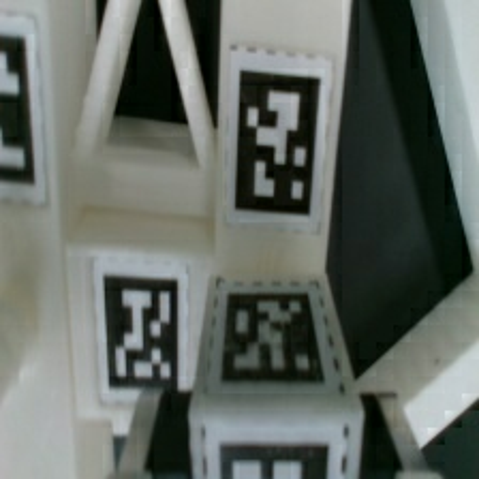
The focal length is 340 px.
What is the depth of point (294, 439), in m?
0.06
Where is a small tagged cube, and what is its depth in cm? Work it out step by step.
Position in the image: (142, 306)
Opposite edges: (97, 329), (187, 329)
Size in the image = 187 − 97 = 90 px
True size ≈ 2.4 cm
Distance = focal length × true size / size in the image = 340 × 2.4 / 90 = 9.1 cm
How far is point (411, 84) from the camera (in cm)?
18.1
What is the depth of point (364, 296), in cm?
20.4
